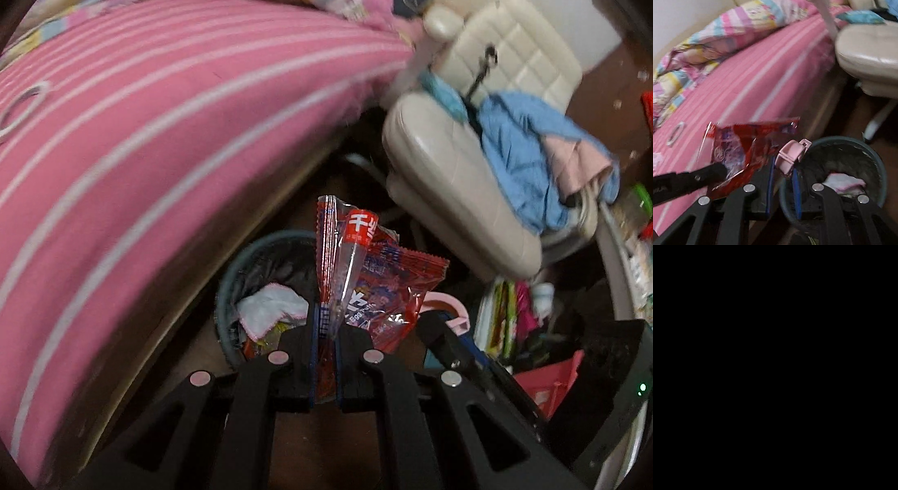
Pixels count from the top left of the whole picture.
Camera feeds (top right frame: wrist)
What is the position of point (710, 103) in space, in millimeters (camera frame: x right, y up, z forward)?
(-209, 62, 433)

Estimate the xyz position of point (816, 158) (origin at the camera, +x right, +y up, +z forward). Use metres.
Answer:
(0.124, -0.109, 0.420)

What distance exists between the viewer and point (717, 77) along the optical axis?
0.596 m

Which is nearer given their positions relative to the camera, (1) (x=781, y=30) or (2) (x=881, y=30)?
(2) (x=881, y=30)

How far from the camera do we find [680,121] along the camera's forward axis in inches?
19.52

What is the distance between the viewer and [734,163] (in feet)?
0.508

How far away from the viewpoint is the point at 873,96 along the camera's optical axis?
71.9 centimetres

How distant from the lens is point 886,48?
24.9cm

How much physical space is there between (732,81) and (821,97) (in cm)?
32.4

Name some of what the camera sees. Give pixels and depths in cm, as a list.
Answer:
- wrapper (744,145): 16.5 cm
- pink striped bed (763,76): 38.6 cm
- bin (872,152): 29.5 cm
- cream leather chair (896,60): 22.4 cm

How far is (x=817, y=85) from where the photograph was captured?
47.4 centimetres

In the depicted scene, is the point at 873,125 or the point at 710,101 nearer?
the point at 710,101

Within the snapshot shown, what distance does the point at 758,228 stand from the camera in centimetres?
38.8

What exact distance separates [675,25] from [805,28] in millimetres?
1872

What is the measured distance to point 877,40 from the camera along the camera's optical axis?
27.9 cm

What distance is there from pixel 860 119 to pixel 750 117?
0.604m

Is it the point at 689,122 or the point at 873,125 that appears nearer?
the point at 689,122

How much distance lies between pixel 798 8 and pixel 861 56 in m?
0.627
